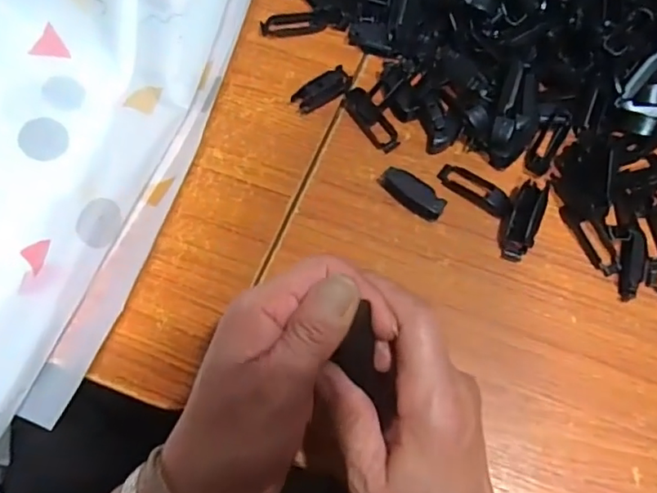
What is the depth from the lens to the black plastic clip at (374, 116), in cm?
41.6
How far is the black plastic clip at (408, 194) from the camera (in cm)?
39.0
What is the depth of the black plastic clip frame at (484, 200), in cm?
39.8
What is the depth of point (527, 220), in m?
0.372
